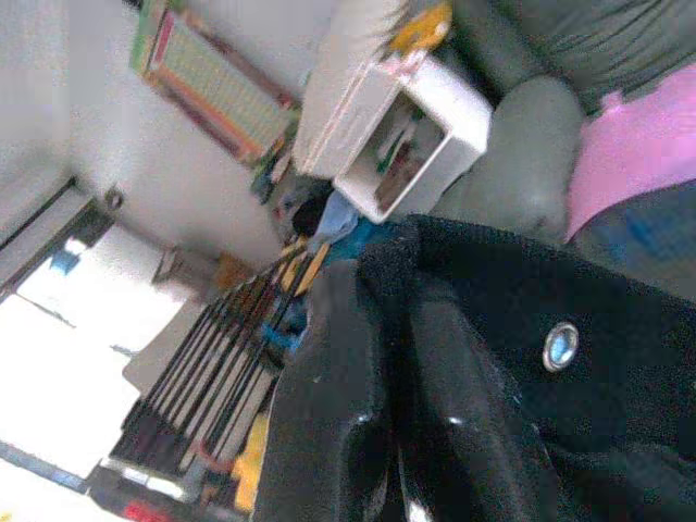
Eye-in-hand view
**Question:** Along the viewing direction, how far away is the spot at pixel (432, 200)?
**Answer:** 118.2 cm

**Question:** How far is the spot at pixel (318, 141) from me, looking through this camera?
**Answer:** 112.6 cm

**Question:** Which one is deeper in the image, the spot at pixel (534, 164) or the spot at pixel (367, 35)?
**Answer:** the spot at pixel (367, 35)

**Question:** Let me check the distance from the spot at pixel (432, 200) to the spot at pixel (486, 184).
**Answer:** 21.3 cm

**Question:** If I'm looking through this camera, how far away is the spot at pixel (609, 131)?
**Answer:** 93.1 cm

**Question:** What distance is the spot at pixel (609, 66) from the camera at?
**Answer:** 103.2 cm

